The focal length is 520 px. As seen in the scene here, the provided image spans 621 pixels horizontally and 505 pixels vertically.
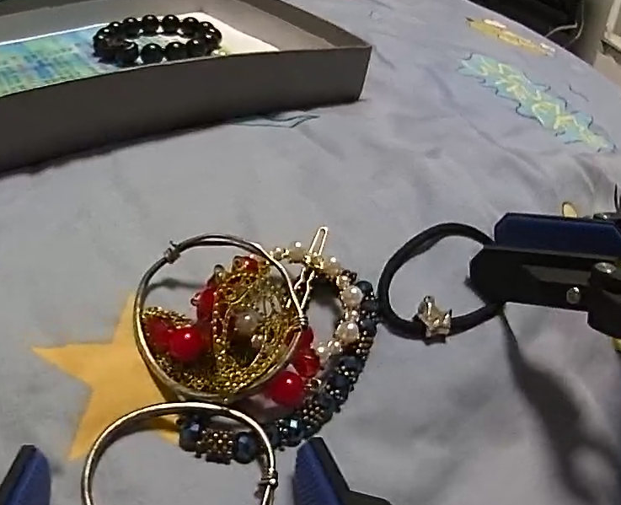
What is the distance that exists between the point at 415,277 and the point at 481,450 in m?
0.063

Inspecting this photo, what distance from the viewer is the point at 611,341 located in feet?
0.641

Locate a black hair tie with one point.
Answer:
[432,284]

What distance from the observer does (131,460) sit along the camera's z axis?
0.371ft

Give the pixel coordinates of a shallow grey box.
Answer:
(91, 107)

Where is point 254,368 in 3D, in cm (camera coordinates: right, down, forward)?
(-1.4, 2.9, 13.0)

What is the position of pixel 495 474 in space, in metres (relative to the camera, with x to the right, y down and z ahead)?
(0.058, 0.062, 0.138)

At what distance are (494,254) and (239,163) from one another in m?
0.109

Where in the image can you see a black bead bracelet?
(158,40)

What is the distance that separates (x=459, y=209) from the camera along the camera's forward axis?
215 millimetres

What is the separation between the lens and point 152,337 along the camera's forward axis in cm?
13.5

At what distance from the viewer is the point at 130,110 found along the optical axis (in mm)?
212

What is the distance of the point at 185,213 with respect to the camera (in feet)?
0.597

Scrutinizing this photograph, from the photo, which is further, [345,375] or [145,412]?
[345,375]

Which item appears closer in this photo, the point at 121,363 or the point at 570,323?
the point at 121,363

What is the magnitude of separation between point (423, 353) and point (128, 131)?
155mm

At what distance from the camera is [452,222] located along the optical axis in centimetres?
20.6

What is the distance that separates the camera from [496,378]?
0.161m

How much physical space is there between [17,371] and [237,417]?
5.9cm

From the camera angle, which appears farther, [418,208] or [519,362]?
[418,208]
